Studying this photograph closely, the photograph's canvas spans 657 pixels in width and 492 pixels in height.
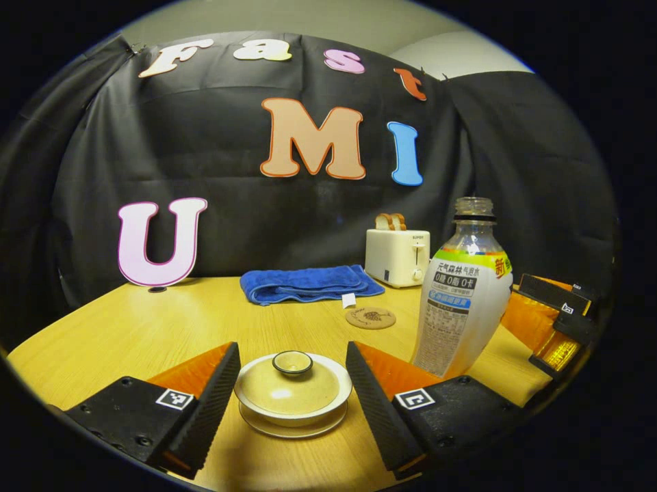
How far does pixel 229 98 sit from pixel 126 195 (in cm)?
47.8

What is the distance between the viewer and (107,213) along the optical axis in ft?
1.320

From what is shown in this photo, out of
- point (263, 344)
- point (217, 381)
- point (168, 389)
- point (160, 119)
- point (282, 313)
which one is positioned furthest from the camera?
point (160, 119)

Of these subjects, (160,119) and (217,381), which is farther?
(160,119)

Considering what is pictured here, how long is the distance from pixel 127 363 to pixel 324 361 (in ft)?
0.793

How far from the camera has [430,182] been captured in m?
0.815

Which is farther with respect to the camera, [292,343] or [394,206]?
[394,206]

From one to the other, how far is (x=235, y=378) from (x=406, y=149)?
91.4cm

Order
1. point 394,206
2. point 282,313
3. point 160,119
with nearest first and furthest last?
point 282,313 → point 160,119 → point 394,206

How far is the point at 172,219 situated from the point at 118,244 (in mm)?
205

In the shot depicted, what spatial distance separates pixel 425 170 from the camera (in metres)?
0.800

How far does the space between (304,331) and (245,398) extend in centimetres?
21.7

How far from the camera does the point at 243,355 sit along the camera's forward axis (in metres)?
0.225

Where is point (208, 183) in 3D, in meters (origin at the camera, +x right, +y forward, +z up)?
(-0.333, 0.532, 0.208)

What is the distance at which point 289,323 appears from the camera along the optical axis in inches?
13.10

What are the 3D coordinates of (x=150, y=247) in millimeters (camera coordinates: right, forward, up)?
(-517, 491, -1)

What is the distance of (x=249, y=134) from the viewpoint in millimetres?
547

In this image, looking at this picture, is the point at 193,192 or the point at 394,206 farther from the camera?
the point at 394,206

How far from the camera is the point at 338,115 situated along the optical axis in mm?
633

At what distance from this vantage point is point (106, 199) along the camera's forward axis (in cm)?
39.3

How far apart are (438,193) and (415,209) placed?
0.173 m

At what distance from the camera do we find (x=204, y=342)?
0.242 m

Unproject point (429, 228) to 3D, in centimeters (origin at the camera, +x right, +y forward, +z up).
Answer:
(42.0, 83.7, 8.2)
